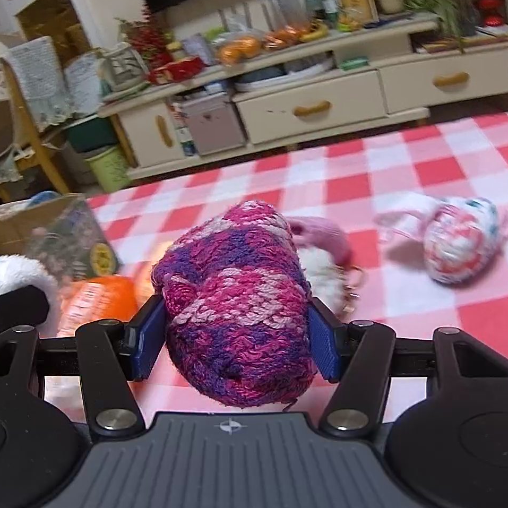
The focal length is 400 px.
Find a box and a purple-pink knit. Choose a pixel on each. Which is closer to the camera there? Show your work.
Box: pixel (60, 233), depth ≈ 34.9 cm
Purple-pink knit: pixel (231, 281), depth ≈ 12.6 cm
Comparison: 12.6 < 34.9
Closer: purple-pink knit
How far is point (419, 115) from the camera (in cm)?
124.6
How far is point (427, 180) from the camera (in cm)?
37.1
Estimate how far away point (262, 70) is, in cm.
139.9
